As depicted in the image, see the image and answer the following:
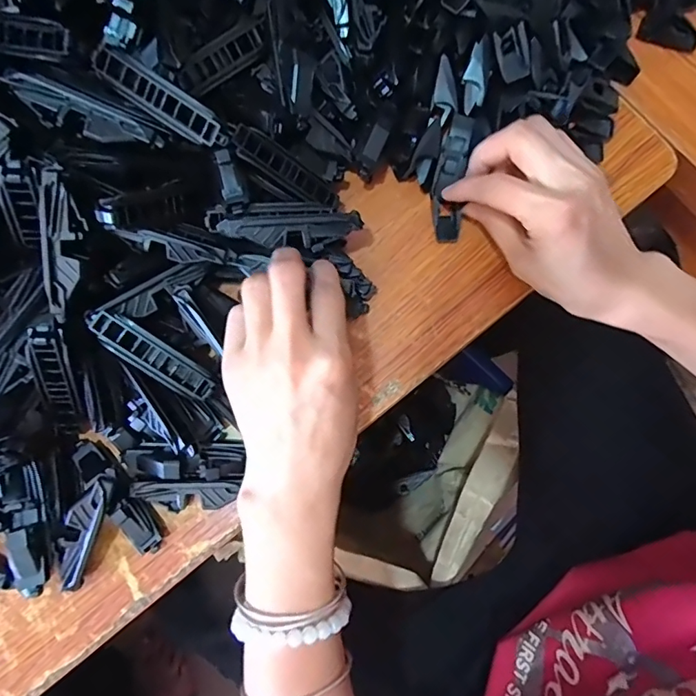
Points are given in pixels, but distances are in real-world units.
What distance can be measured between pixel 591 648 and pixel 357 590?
20.1 cm

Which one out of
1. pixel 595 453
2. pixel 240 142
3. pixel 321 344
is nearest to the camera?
pixel 321 344

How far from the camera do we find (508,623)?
45.9 centimetres

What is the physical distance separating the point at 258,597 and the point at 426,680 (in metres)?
0.258

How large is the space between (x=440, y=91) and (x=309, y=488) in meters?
0.267

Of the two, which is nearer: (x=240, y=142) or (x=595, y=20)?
(x=240, y=142)

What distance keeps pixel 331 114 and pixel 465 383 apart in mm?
461

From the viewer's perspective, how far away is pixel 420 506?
647 mm

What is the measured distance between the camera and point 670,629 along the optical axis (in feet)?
0.890

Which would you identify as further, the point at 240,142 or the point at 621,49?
the point at 621,49

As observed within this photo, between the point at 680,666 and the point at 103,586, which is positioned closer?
the point at 680,666

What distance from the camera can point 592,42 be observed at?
32.8 centimetres

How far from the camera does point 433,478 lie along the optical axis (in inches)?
25.72

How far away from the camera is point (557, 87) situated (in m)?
0.326

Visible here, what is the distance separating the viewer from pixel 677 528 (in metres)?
0.445

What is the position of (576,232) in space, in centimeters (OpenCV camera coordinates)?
(12.1, -6.1, 25.4)

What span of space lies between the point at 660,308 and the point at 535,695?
10.20 inches

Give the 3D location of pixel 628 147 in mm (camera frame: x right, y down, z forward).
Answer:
(192, -138, 329)

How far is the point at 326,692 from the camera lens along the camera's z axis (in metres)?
0.241

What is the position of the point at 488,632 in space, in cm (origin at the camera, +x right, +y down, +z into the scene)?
(13.2, 26.8, 45.1)

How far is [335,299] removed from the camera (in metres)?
0.248

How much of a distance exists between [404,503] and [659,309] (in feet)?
1.529

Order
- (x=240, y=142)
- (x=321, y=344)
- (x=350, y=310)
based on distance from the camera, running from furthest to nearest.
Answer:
(x=350, y=310) > (x=240, y=142) > (x=321, y=344)
